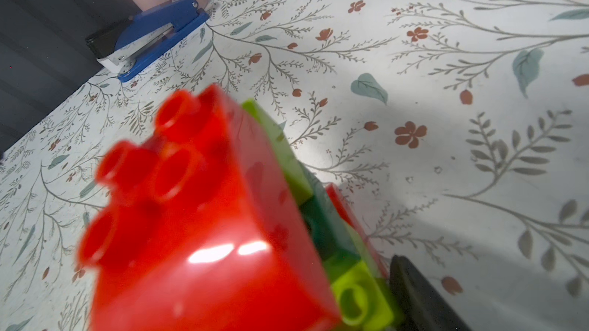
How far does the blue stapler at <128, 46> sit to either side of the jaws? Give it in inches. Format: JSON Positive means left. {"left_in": 10.1}
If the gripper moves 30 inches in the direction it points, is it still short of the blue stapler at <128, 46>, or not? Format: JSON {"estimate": false}
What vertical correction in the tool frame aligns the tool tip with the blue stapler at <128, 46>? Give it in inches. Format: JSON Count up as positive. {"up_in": 1.1}
